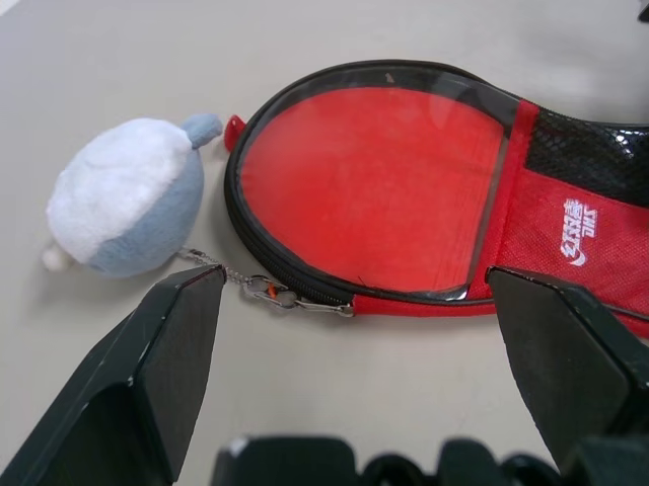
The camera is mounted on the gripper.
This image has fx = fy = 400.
[request] The spot at (386, 385) vs the spot at (257, 297): is the first one farther from the camera? Answer in JSON.
[reply] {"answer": false}
[request] The spot at (473, 137) vs the spot at (566, 213): is the first one farther from the camera? Answer in JSON.
[reply] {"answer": true}
[request] The spot at (636, 284) vs the spot at (413, 175): is the first one farther from the camera? Answer in JSON.
[reply] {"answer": false}
[request] The round red paddle at (375, 182) vs the spot at (370, 329): is the first one farther from the camera? Answer in JSON.
[reply] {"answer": true}
